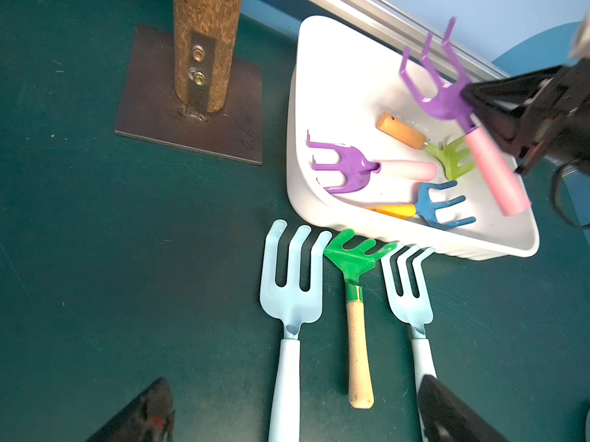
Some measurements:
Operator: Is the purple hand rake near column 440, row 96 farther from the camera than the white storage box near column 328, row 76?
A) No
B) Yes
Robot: A
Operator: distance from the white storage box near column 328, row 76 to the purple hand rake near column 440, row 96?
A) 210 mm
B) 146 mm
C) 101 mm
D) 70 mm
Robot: B
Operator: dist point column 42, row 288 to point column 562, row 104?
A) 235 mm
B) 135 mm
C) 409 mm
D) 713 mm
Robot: C
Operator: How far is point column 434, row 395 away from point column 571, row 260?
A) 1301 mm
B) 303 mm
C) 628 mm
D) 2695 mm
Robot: C
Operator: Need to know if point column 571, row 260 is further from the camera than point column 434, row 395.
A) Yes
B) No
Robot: A
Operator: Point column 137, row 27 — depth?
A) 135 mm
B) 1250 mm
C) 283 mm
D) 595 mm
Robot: C
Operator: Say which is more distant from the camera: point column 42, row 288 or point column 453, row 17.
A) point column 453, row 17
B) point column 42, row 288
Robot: A
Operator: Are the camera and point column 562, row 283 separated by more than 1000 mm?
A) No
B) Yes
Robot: A
